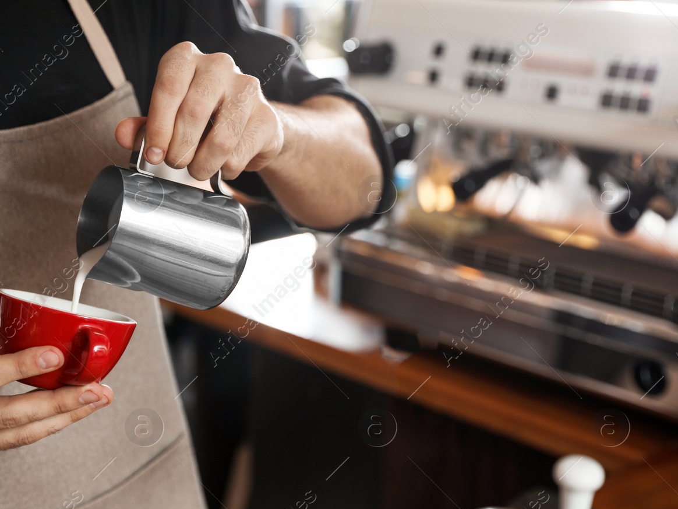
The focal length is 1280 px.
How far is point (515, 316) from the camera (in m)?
1.360
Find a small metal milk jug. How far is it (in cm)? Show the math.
Position in the image: (164, 231)
Edge pixels: (84, 200), (244, 265)
Apparent size = √((244 − 84)² + (265 − 200)²) = 173 px
Real size ≈ 10.7 cm
Depth = focal length × real size ÷ apparent size = 1280 × 10.7 ÷ 173 = 79.2 cm
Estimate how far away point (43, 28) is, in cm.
91.5
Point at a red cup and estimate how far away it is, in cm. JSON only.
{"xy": [63, 334], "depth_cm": 76.6}
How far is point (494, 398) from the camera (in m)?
1.380
